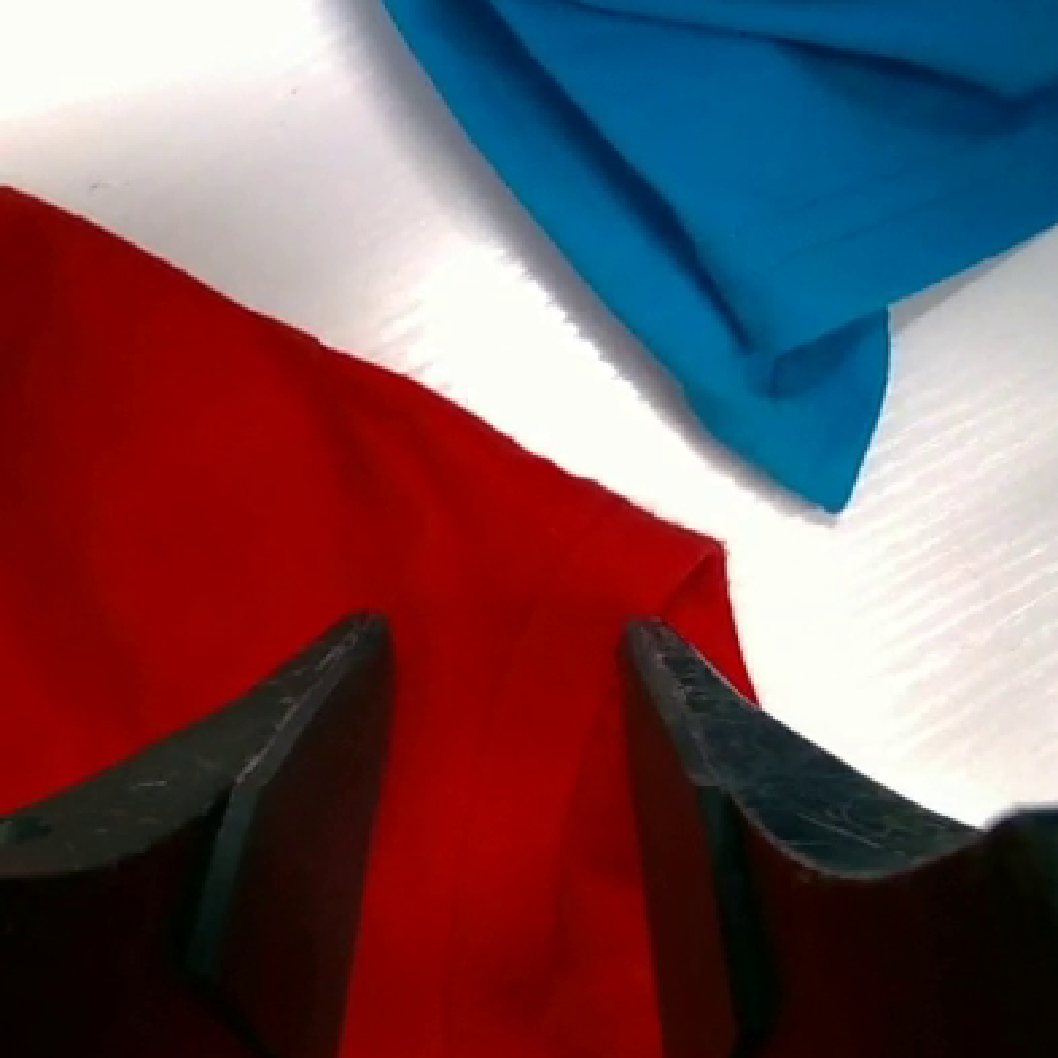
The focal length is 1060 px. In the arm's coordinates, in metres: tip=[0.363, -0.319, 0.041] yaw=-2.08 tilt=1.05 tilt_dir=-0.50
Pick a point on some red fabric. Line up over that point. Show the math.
Red fabric: pixel (14, 499)
Spot straight below the gripper: (506, 640)
Gap right in the picture ~ -0.075 m
Gap up in the picture ~ 0.022 m
Picture right, in the arm's axes = (cos(yaw), sin(yaw)) = (cos(-2.08), sin(-2.08)) = (-0.487, -0.873)
Picture up, in the arm's axes = (-sin(yaw), cos(yaw)) = (0.873, -0.487)
Move = gap right * picture right + gap up * picture up = -0.075 * (-0.487, -0.873) + 0.022 * (0.873, -0.487) = (0.056, 0.055) m
New position = tip + move = (0.363, -0.319) + (0.056, 0.055) = (0.419, -0.264) m
Length of the move = sqrt(0.056**2 + 0.055**2) = 0.078 m
Lined up to begin with (within 0.02 m)? 0.078 >= 0.02, so no
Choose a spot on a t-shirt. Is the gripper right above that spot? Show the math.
T-shirt: pixel (782, 90)
Spot straight below the gripper: (506, 640)
Gap right in the picture ~ 0.044 m
Gap up in the picture ~ 0.083 m
Picture right, in the arm's axes = (cos(yaw), sin(yaw)) = (cos(-2.08), sin(-2.08)) = (-0.487, -0.873)
Picture up, in the arm's axes = (-sin(yaw), cos(yaw)) = (0.873, -0.487)
Move = gap right * picture right + gap up * picture up = 0.044 * (-0.487, -0.873) + 0.083 * (0.873, -0.487) = (0.051, -0.079) m
New position = tip + move = (0.363, -0.319) + (0.051, -0.079) = (0.414, -0.398) m
Length of the move = sqrt(0.051**2 + (-0.079)**2) = 0.094 m
Lined up (within 0.02 m)? 0.094 >= 0.02, so no
